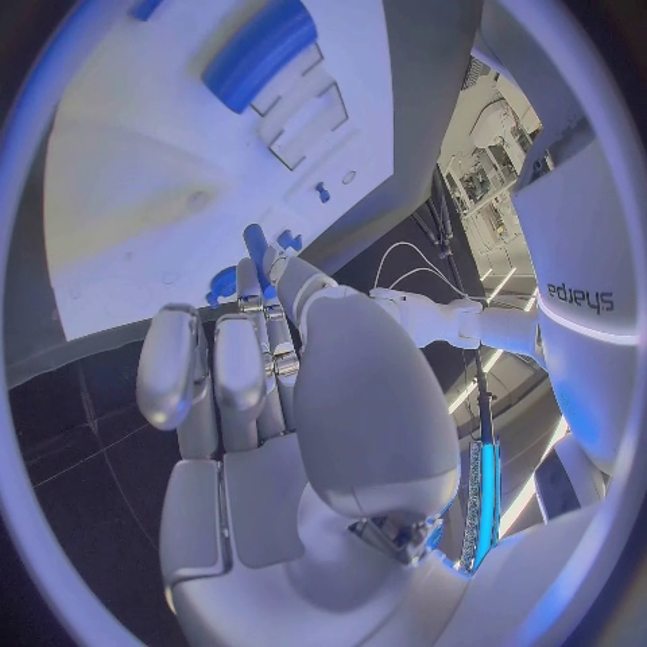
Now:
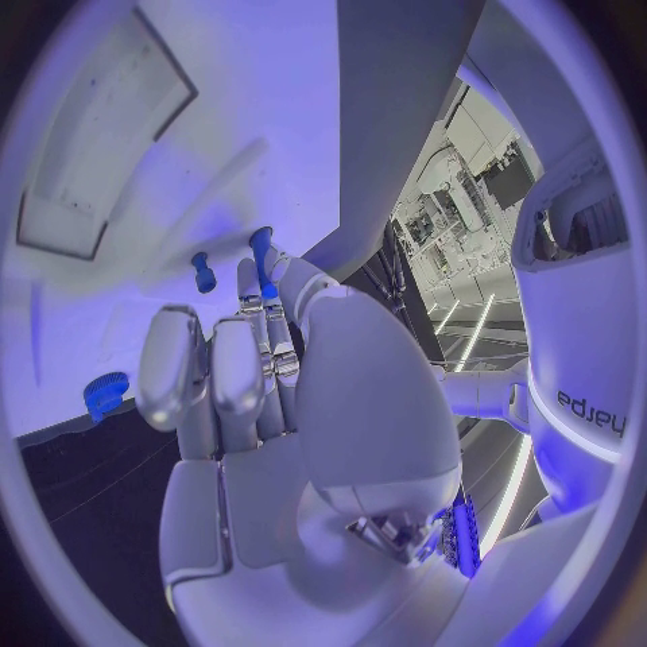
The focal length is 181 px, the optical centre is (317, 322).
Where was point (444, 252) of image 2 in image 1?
[500, 213]
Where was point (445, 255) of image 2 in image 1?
[501, 216]
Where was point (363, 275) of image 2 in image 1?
[413, 223]
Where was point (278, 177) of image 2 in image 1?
[359, 145]
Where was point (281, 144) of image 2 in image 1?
[362, 130]
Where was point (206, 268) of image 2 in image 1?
[323, 190]
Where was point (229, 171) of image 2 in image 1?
[340, 143]
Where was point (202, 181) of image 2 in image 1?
[329, 147]
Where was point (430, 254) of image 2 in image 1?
[486, 213]
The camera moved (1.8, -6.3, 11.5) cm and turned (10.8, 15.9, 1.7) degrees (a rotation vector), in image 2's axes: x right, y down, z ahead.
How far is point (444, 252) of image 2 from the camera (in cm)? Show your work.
Match in image 1: (500, 213)
Lens distortion: too large to triangulate
Depth by eye ~ 303.7 cm
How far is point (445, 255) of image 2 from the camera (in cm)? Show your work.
Match in image 1: (501, 216)
Lens distortion: too large to triangulate
Depth by eye ~ 305.2 cm
